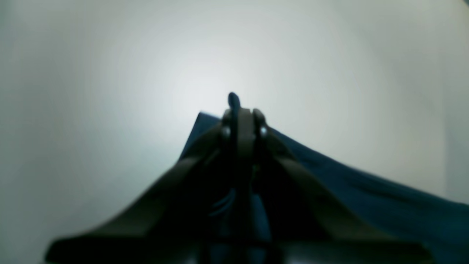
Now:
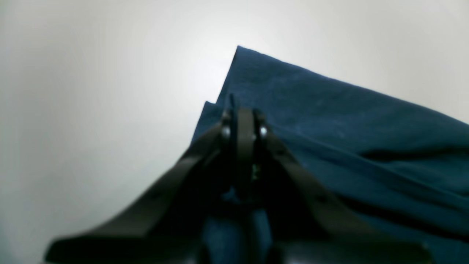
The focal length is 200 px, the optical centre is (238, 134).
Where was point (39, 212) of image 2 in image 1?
out of view
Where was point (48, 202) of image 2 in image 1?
out of view
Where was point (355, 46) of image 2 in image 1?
[297, 126]
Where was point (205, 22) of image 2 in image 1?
[139, 102]
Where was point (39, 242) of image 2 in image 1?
out of view
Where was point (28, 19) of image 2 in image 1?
out of view
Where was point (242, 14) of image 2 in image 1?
[181, 93]
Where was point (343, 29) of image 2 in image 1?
[286, 107]
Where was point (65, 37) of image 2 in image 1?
out of view
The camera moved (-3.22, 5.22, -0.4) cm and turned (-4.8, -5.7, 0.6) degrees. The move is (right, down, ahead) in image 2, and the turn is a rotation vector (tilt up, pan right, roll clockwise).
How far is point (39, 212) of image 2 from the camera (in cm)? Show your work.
In image 1: out of view, so can't triangulate
Depth by eye ≈ 11.5 cm
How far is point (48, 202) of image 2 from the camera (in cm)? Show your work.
In image 1: out of view, so can't triangulate
Depth by eye ≈ 11.7 cm
